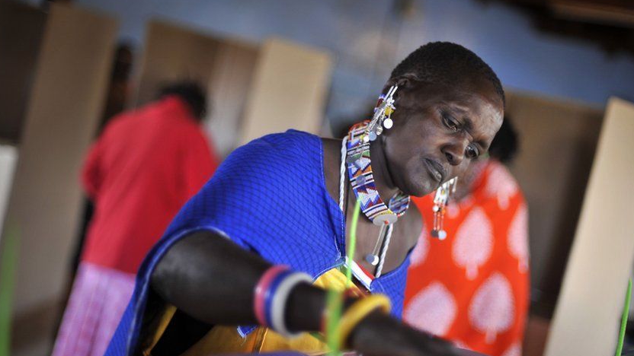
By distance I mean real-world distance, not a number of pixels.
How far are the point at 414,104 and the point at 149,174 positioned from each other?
2127mm

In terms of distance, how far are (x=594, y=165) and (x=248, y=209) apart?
270 cm

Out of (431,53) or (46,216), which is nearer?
(431,53)

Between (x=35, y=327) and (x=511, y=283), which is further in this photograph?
(x=35, y=327)

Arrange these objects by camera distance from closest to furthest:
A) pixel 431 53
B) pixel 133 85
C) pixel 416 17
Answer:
pixel 431 53 < pixel 133 85 < pixel 416 17

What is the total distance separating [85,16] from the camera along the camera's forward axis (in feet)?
12.4

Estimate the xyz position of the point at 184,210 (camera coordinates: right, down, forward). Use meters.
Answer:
(-0.19, 0.05, 1.03)

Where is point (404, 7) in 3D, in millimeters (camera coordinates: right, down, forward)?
(916, -1794, 7517)

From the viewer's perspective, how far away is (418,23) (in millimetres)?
7657

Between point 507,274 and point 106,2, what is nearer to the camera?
point 507,274

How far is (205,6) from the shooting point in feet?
23.5

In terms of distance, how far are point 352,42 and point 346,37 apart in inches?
3.1

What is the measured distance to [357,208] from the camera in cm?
74

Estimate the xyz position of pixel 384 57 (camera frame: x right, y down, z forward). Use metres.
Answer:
(0.72, -1.28, 7.60)

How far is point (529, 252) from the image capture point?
4.13 metres

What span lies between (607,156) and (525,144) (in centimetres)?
84

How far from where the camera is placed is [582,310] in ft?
11.2

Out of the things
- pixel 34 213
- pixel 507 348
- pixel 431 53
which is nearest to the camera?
pixel 431 53

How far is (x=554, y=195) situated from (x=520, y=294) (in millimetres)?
1393

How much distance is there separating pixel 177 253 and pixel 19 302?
328 cm

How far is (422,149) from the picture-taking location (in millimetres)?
1225

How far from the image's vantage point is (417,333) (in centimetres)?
74

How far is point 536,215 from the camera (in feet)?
13.6
